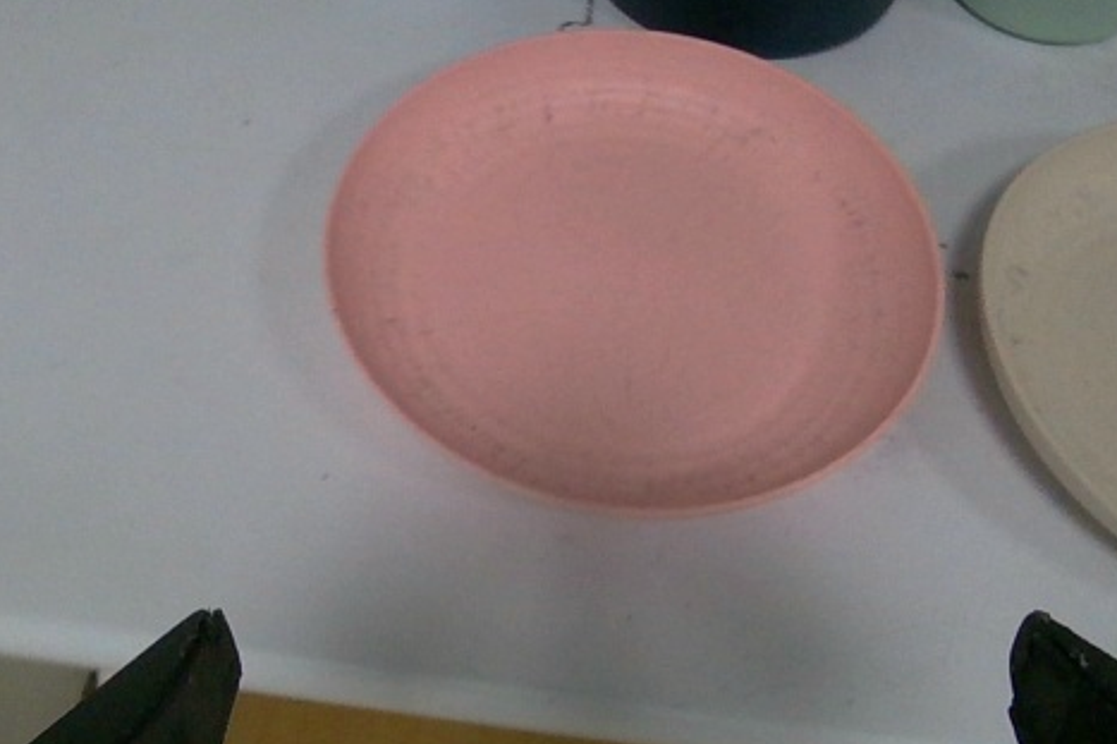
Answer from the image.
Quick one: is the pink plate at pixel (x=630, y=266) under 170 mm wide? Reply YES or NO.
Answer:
NO
